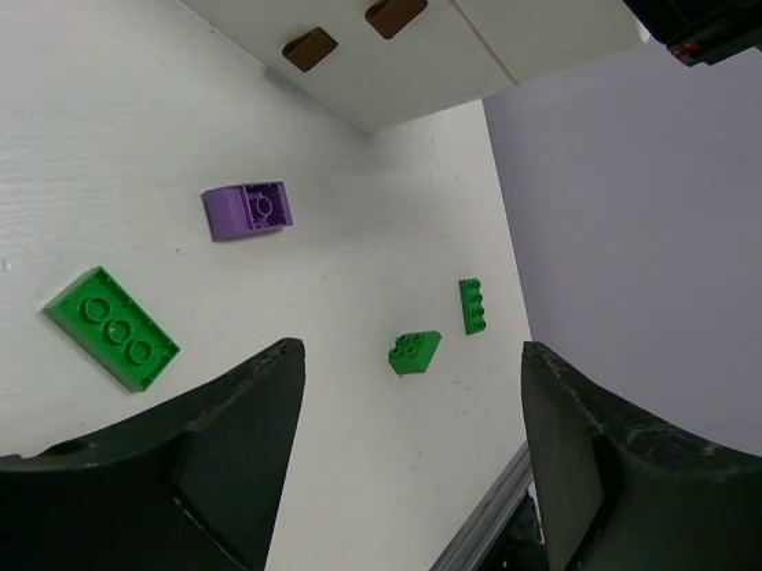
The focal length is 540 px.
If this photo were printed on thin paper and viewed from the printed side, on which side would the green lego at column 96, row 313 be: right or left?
left
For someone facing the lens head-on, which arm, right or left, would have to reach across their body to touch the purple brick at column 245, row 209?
left
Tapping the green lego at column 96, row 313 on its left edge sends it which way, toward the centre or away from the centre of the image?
toward the centre
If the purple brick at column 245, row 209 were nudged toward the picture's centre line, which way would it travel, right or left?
right
